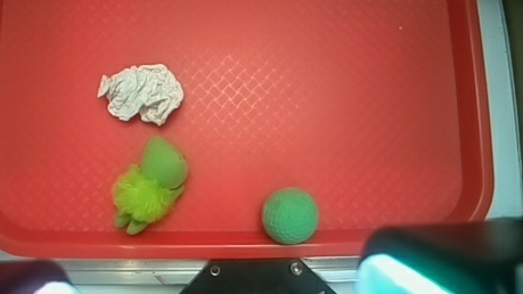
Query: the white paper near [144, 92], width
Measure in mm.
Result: ~42 mm
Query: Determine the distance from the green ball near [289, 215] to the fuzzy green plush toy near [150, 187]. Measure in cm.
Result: ~10.1 cm
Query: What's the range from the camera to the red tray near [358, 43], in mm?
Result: ~308 mm
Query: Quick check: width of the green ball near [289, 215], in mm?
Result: ~41 mm
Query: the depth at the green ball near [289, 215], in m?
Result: ~0.268 m
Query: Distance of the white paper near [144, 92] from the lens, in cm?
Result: ~29.1 cm
